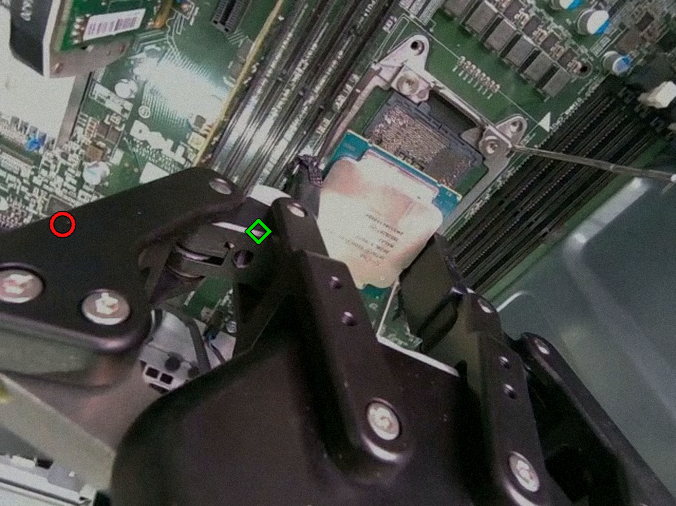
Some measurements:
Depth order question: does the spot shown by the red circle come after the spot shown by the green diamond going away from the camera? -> no
